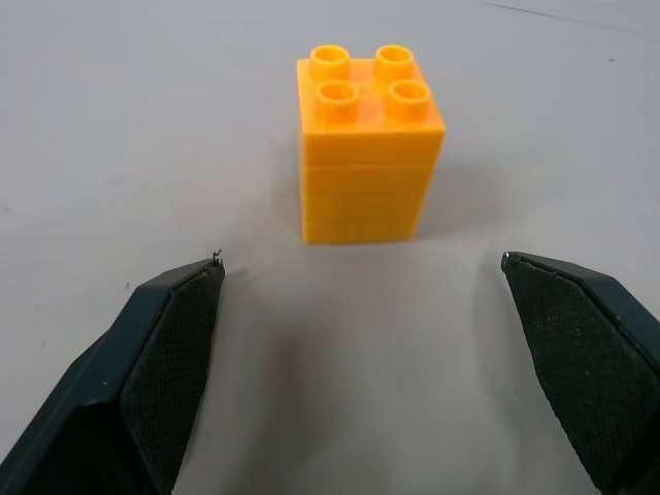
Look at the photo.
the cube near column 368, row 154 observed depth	88 mm
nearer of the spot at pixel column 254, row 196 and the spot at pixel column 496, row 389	the spot at pixel column 496, row 389
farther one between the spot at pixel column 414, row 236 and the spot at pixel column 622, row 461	the spot at pixel column 414, row 236
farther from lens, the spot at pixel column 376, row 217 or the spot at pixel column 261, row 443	the spot at pixel column 376, row 217
